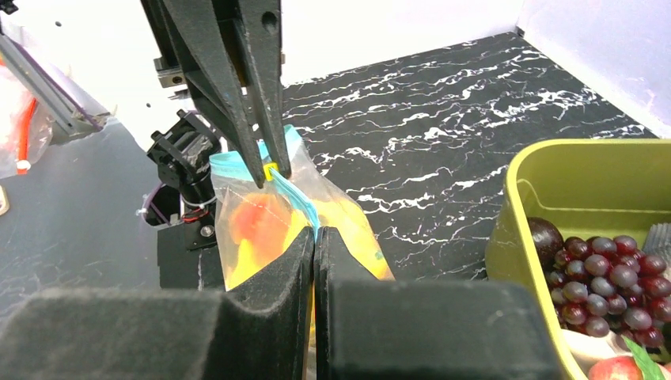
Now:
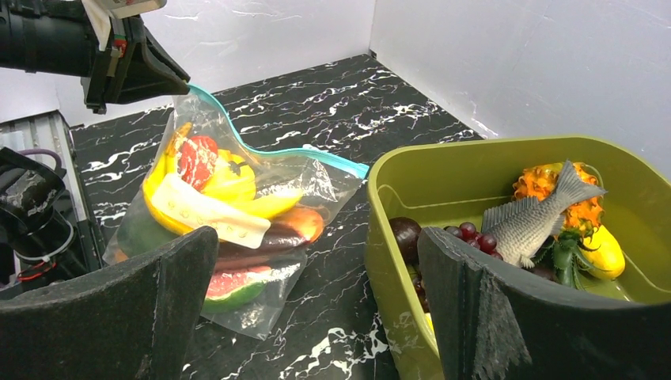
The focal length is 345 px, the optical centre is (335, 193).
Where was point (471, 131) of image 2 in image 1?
[640, 127]
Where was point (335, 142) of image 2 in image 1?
[465, 128]
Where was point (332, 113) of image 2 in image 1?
[466, 97]
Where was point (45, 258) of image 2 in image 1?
[201, 206]
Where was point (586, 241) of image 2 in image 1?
out of view
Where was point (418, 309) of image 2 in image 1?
[553, 321]
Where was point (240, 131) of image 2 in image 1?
[368, 110]
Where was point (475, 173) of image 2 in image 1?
[644, 179]
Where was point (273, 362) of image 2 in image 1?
hidden
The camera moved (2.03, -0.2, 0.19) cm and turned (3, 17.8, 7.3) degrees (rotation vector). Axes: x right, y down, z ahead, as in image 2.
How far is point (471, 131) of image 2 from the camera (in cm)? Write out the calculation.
Match in image 1: (640, 127)
Lens distortion: small
Corrected for the turn = (640, 127) rotated by (-3, -17.8, -7.3) degrees = (478, 131)
Disparity in x = 478 - 471 = 7 px, too small to triangulate
Estimated depth ≈ 73.3 cm
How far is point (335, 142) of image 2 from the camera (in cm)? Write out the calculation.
Match in image 1: (465, 128)
Lens distortion: small
Corrected for the turn = (465, 128) rotated by (-3, -17.8, -7.3) degrees = (344, 142)
Disparity in x = 344 - 335 = 9 px, too small to triangulate
Estimated depth ≈ 66.5 cm
